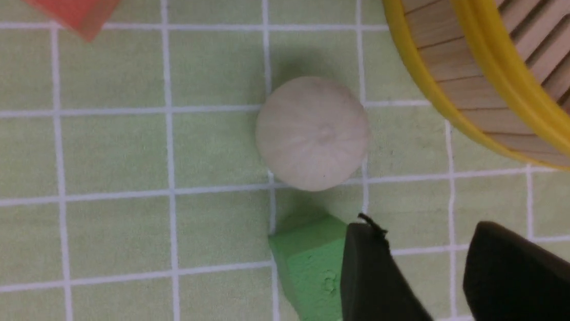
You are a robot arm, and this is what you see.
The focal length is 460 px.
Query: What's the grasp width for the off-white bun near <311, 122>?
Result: around 4.9 cm
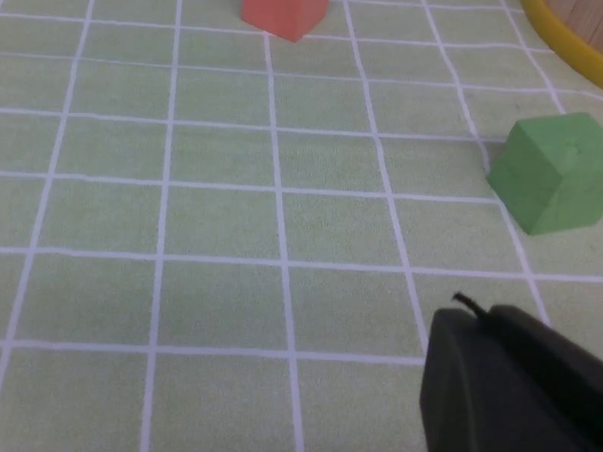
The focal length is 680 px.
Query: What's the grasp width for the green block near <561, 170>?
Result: around 4.9 cm
